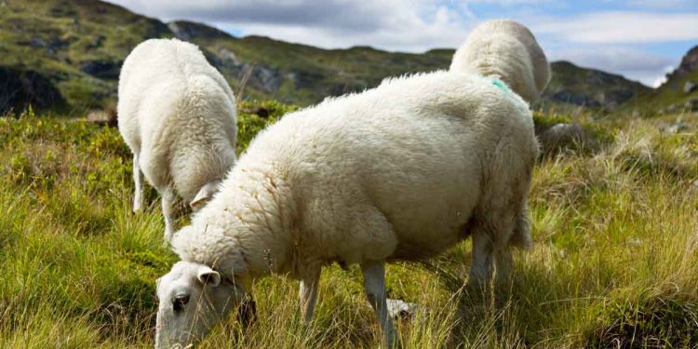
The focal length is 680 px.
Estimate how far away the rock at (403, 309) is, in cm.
519.9
